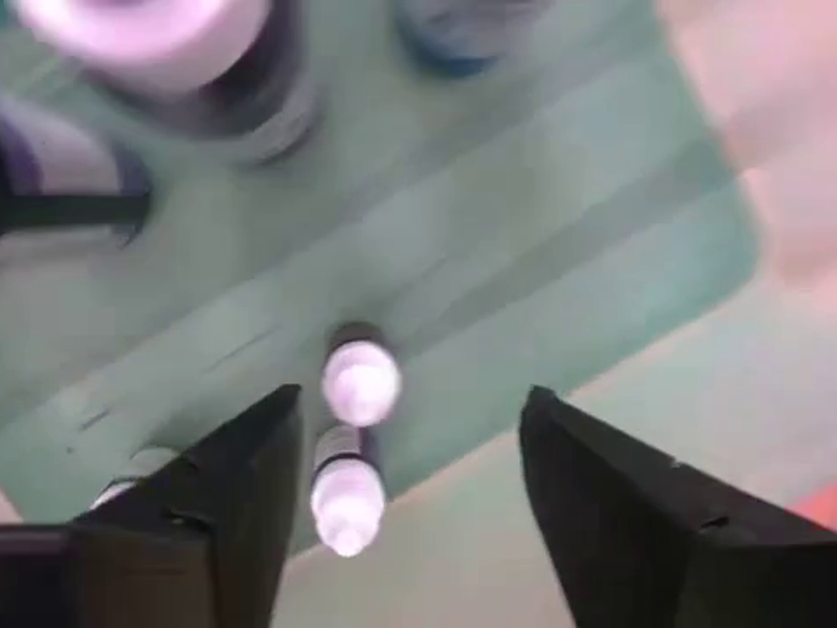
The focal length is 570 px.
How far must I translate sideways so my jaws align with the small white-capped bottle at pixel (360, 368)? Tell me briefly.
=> Maybe 1.3 centimetres to the left.
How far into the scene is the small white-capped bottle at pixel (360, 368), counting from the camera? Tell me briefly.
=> Close to 13.1 centimetres.
